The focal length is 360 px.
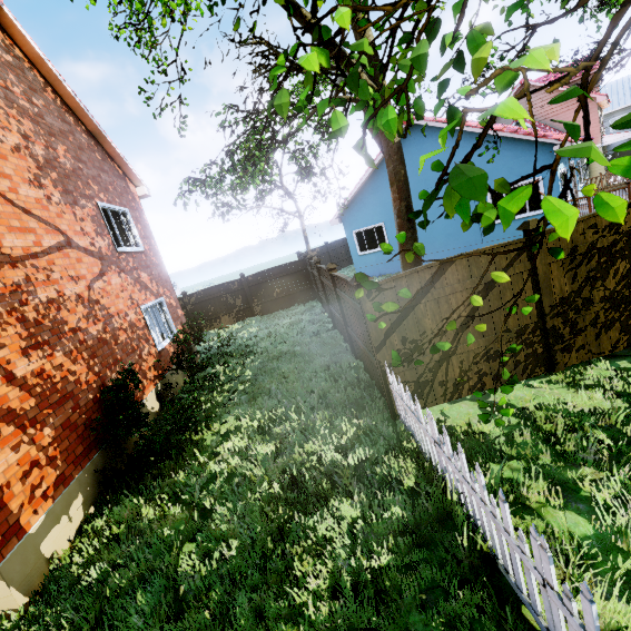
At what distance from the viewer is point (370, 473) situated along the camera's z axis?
471cm

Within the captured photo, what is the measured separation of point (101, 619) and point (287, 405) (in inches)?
162

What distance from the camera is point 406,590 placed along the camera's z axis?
3.29m

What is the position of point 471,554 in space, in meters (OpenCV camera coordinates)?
(1.51, 2.33, 3.53)

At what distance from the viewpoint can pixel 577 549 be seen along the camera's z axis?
319 centimetres

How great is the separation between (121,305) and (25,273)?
305 centimetres

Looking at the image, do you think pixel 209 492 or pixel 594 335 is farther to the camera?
pixel 594 335

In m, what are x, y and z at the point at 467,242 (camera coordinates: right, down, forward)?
(6.96, -3.37, 16.61)

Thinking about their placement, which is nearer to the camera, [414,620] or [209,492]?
[414,620]

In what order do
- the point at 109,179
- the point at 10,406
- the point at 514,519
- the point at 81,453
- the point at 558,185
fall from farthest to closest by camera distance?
1. the point at 558,185
2. the point at 109,179
3. the point at 81,453
4. the point at 10,406
5. the point at 514,519

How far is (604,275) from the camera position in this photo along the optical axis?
5.97 meters

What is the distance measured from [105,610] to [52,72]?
11.2m

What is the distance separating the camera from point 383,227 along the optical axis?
1885 centimetres

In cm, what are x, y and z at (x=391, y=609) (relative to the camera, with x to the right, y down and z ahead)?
(66, 258, 315)

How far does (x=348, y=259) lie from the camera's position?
94.9 feet

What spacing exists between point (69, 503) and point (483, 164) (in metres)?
17.2

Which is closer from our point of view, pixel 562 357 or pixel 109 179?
pixel 562 357

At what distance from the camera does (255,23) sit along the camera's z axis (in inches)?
127

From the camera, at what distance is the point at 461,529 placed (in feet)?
12.5

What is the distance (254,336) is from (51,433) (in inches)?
385

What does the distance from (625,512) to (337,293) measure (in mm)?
6230

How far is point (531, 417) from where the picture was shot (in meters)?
5.20

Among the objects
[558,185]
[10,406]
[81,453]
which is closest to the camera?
[10,406]
